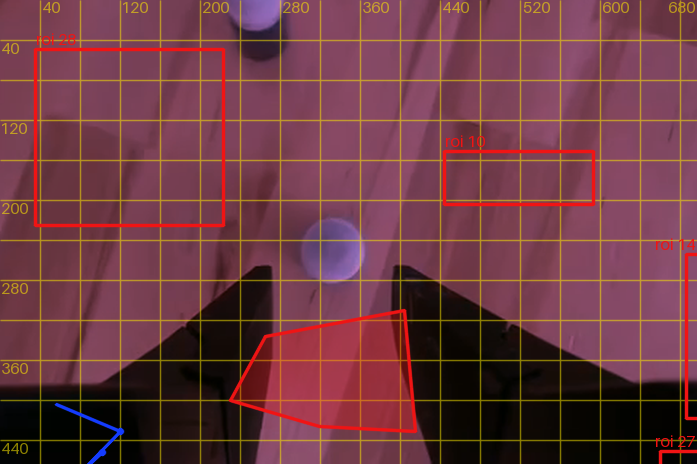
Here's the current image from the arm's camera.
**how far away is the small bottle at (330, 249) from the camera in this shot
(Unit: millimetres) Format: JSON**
{"result_mm": 128}

